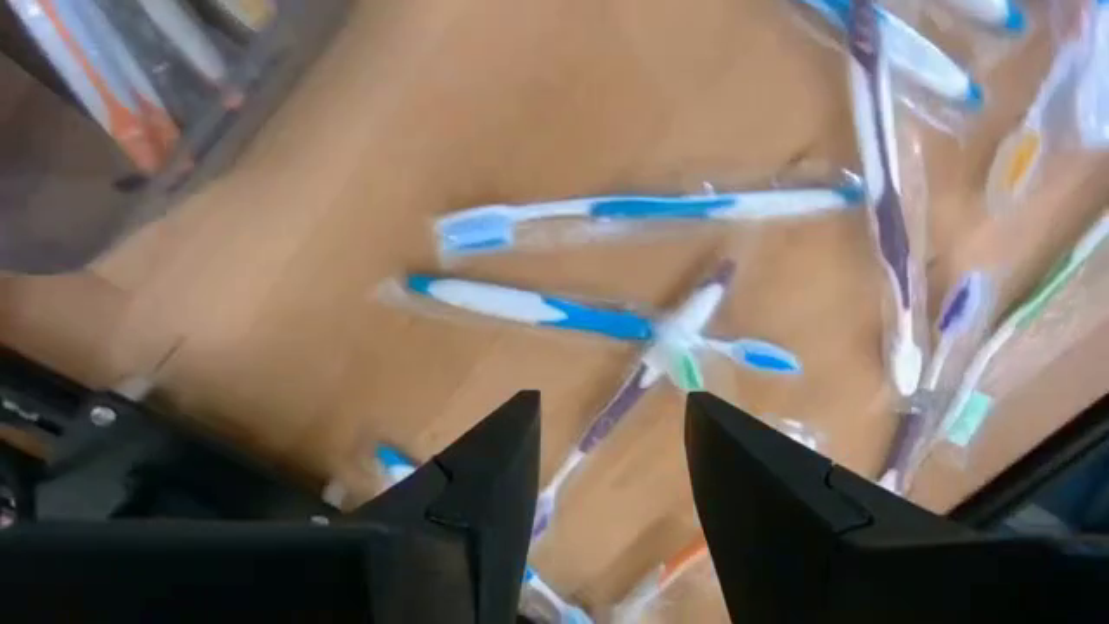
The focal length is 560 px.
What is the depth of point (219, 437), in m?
0.277
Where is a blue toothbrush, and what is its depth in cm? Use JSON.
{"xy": [475, 231], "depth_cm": 23.3}
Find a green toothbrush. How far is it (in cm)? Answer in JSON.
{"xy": [972, 404], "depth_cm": 28.4}
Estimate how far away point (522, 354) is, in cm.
26.7
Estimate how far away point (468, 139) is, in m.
0.225
